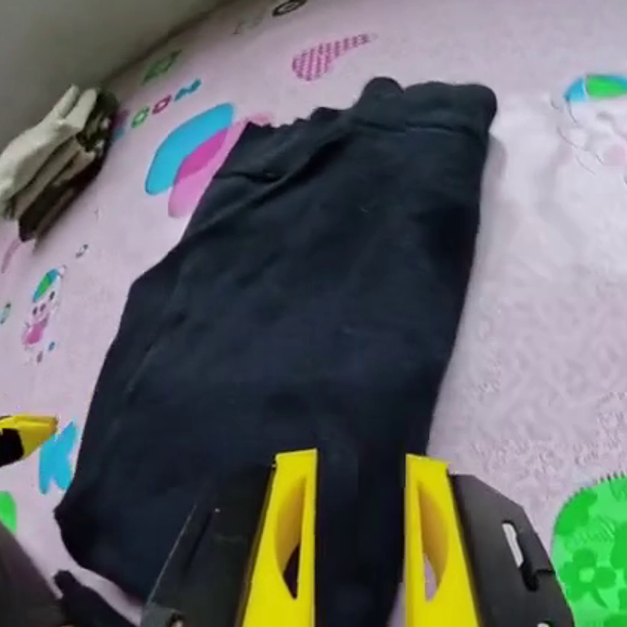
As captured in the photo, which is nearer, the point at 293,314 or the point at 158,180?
the point at 293,314

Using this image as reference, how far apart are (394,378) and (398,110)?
0.724ft

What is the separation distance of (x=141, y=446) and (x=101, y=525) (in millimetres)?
82

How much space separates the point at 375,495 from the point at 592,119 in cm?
35.4

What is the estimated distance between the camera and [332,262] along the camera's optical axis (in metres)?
0.294

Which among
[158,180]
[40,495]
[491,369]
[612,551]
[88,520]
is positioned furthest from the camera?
[158,180]

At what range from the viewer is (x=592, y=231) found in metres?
0.259

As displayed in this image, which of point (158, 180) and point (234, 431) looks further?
point (158, 180)

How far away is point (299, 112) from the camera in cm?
47.8

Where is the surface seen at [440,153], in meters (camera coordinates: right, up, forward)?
(0.085, 0.117, 0.287)

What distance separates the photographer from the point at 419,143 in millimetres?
298

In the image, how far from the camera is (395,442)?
226mm

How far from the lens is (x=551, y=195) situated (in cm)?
28.6

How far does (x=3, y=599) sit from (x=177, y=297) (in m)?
0.335

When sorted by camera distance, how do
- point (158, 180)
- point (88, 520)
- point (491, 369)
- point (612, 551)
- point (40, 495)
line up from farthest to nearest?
point (158, 180) > point (40, 495) > point (88, 520) > point (491, 369) > point (612, 551)

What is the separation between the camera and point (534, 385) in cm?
23.1

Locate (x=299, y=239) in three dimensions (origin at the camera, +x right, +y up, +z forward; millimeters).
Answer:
(-11, 55, 319)

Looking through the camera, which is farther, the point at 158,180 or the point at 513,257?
the point at 158,180

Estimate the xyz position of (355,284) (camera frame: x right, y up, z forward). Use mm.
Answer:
(27, 20, 279)

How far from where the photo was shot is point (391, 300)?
26.4 cm

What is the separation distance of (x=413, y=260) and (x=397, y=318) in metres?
0.039

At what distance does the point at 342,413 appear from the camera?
236 millimetres

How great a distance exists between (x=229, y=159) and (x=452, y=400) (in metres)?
0.347
